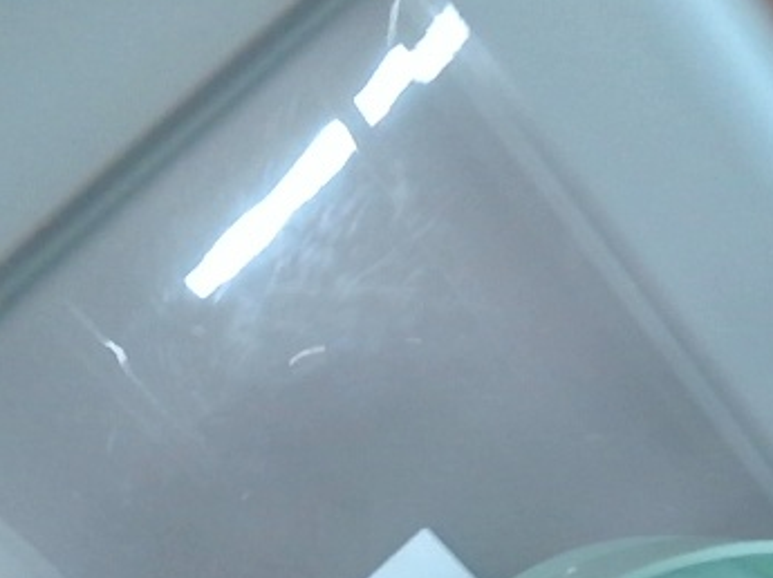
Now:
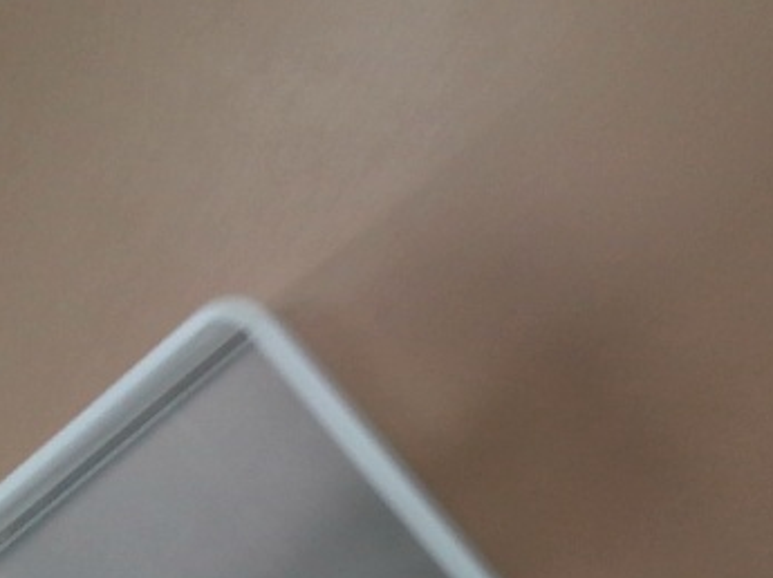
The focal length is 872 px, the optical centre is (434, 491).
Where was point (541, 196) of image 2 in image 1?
out of view
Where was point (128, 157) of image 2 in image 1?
out of view
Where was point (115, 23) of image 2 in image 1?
out of view
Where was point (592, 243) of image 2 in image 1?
out of view
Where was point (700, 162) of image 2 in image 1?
out of view
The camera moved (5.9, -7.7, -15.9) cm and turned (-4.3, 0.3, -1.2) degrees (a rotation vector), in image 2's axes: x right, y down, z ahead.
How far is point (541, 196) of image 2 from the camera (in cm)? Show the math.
Same point in image 1: out of view, so can't triangulate
Depth by eye ~ 36.0 cm
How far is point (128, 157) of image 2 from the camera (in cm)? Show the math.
Same point in image 1: out of view, so can't triangulate
Depth by eye ~ 34.2 cm
